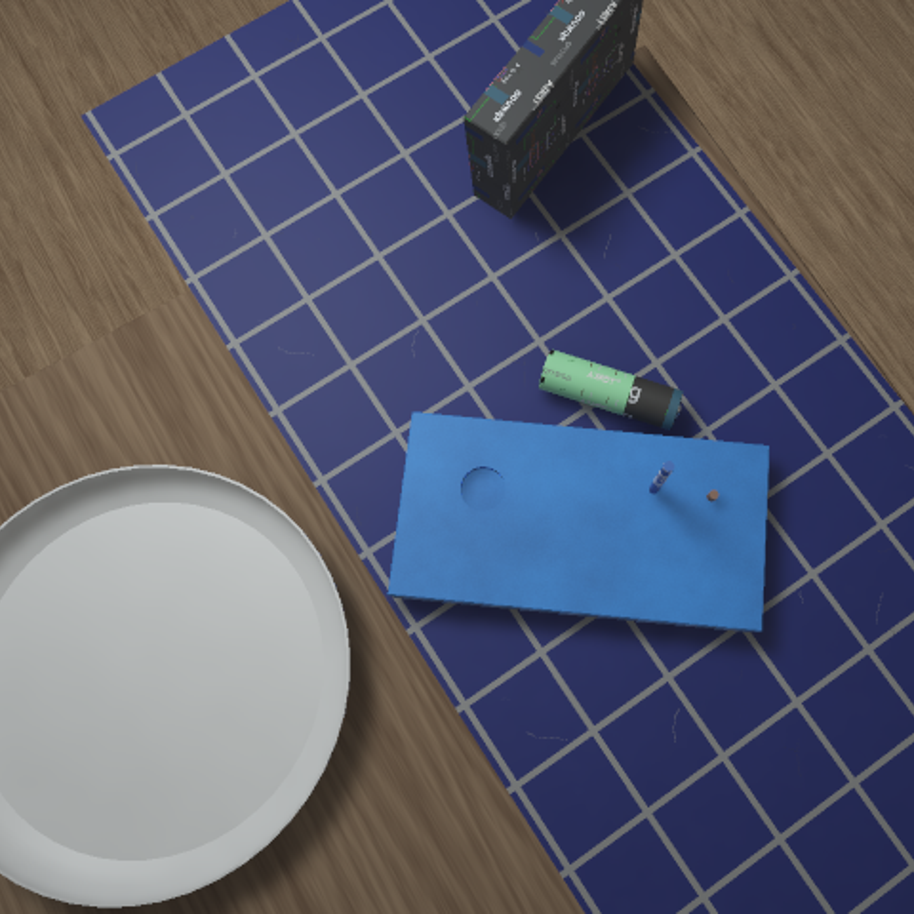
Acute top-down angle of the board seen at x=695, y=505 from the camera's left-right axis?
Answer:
7 deg.
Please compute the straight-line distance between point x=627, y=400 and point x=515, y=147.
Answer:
0.13 meters.
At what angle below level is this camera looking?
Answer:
76 deg.
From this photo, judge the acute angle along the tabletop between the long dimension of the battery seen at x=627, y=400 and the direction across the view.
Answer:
20 deg.
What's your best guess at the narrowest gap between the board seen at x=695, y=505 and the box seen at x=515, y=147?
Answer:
0.12 meters.
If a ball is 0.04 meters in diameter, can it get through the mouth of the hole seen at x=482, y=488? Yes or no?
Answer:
No.
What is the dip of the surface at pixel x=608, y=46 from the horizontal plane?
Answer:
90 deg.
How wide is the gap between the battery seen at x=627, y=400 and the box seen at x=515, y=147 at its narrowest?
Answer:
0.08 meters.
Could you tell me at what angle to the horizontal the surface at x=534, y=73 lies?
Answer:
0 deg.
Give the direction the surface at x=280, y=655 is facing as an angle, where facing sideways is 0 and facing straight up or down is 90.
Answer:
90 deg.
